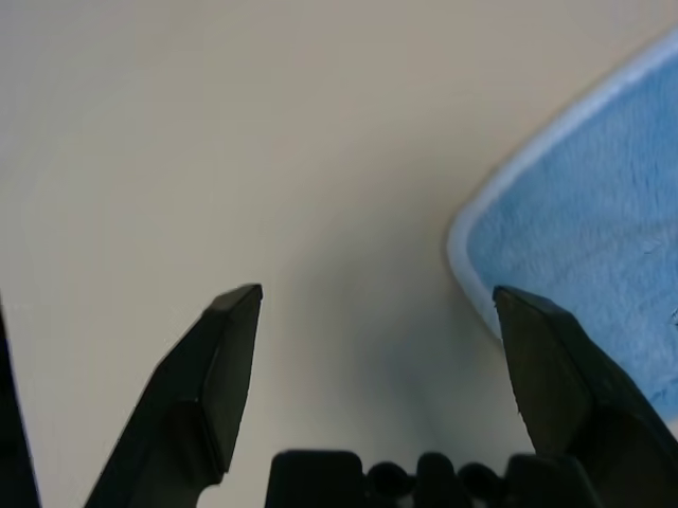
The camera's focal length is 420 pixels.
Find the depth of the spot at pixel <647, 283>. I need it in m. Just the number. 0.171
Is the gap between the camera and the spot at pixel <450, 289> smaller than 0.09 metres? no
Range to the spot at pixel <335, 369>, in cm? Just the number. 20.7
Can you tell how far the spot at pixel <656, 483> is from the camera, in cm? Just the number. 6.6
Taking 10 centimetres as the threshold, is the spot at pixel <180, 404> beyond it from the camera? no
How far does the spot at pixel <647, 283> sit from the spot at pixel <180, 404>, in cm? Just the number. 18.3
